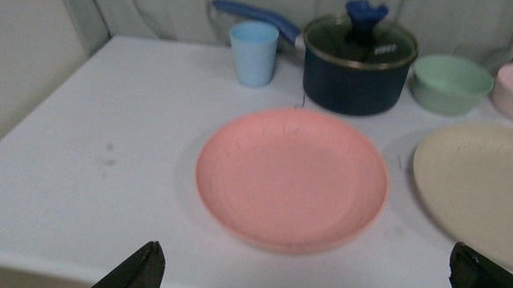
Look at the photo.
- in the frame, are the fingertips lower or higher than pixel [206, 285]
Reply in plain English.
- In the frame, the fingertips appear higher than pixel [206, 285].
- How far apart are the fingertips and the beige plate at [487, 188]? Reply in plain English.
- The Euclidean distance from the gripper fingertips to the beige plate at [487, 188] is 42.3cm.
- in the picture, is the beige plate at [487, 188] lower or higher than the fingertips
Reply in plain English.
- In the picture, the beige plate at [487, 188] appears higher than the fingertips.
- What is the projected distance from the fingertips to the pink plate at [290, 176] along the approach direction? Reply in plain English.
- The approach depth from the fingertips to the pink plate at [290, 176] is about 30.7cm.
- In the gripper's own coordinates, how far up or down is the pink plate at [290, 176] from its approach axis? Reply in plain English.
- For the arm to point straight at the pink plate at [290, 176], its up/down shift in the gripper's own frame is 16.0cm down.
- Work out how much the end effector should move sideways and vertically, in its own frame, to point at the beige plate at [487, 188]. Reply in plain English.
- The sideways and vertical offset from the gripper's axis to the beige plate at [487, 188] is 26.5cm right and 16.5cm down.
